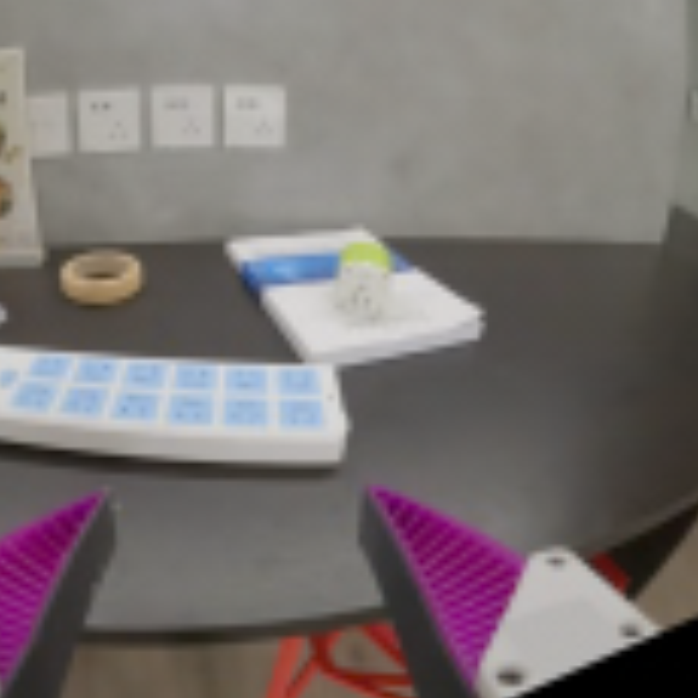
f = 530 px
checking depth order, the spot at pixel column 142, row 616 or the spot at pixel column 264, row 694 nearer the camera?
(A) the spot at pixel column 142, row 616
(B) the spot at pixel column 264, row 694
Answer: (A)
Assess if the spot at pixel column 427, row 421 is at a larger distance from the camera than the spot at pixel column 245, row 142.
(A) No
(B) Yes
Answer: (A)
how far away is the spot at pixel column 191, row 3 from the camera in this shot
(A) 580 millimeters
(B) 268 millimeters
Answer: (A)
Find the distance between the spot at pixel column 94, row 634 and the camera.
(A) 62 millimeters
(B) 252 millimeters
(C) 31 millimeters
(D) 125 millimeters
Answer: (B)
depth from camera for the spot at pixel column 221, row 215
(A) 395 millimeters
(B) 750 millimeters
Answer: (B)
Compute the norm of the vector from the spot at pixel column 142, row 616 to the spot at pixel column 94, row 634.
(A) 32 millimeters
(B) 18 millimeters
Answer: (A)
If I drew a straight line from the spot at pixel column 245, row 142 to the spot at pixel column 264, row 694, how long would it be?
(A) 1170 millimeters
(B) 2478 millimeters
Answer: (A)
